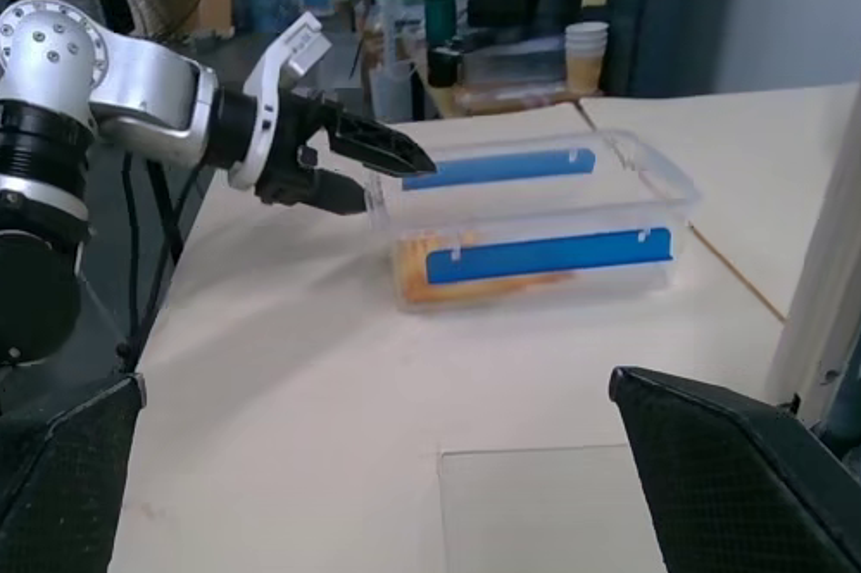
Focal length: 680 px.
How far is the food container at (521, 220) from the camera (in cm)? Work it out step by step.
True size ≈ 18.3 cm
Endpoints: (381, 233), (693, 206)
Size in the image = √((693 - 381)² + (233 - 206)²) = 313 px
Distance from the camera = focal length × true size / size in the image = 680 × 18.3 / 313 = 39.8 cm
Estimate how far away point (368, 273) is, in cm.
47.4
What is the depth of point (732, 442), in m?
0.073
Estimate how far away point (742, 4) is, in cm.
100.8
